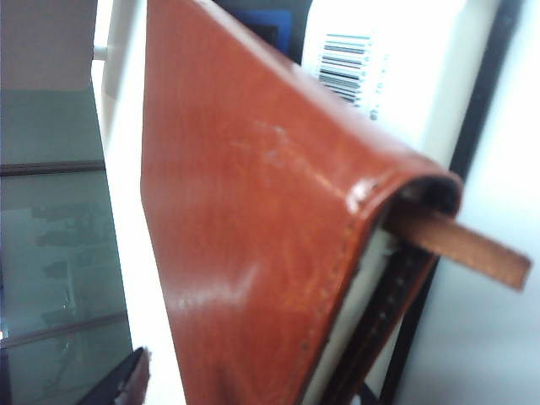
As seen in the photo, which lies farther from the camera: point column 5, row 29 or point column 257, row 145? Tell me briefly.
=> The farther one is point column 5, row 29.
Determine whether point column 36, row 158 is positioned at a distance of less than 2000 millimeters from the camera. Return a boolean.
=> False
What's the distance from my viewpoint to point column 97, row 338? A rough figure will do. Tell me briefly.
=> Roughly 2731 millimeters.
